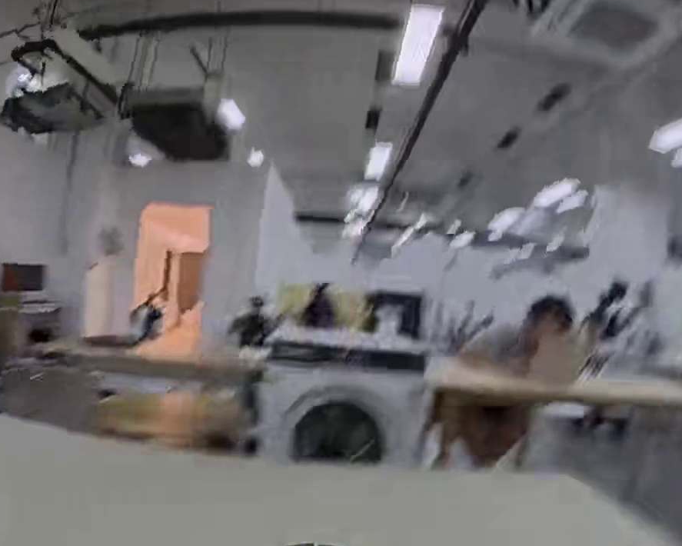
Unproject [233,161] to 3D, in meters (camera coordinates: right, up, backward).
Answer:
(-1.637, 1.769, -6.608)

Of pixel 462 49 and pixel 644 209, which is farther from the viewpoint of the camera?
pixel 644 209

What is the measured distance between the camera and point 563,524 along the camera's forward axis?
2.434 feet

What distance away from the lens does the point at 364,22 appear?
392.6 centimetres

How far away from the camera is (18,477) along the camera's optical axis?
64.7cm

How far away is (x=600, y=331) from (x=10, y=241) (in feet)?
23.11

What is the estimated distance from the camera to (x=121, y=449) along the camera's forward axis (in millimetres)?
949

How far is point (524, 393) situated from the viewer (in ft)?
4.95

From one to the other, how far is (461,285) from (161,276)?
538.6 cm

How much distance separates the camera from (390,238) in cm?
817.8

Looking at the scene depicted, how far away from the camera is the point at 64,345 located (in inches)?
60.52

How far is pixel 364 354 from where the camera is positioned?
1.50 metres

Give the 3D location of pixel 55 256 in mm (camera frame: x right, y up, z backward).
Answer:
(-4100, 401, -5493)

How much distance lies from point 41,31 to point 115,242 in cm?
339.5

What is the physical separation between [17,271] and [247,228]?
3346 millimetres

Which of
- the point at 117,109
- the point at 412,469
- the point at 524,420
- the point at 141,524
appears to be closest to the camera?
the point at 141,524

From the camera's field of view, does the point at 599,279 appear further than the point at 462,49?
Yes

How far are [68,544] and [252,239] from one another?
20.308 feet

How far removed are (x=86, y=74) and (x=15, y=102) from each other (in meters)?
1.27

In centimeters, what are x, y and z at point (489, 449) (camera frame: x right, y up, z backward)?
(78.4, -88.2, -205.1)

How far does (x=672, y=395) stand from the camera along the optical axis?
5.527ft

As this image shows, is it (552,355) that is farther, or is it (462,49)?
(462,49)

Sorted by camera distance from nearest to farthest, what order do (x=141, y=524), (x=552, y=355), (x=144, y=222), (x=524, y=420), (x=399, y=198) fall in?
1. (x=141, y=524)
2. (x=552, y=355)
3. (x=524, y=420)
4. (x=144, y=222)
5. (x=399, y=198)
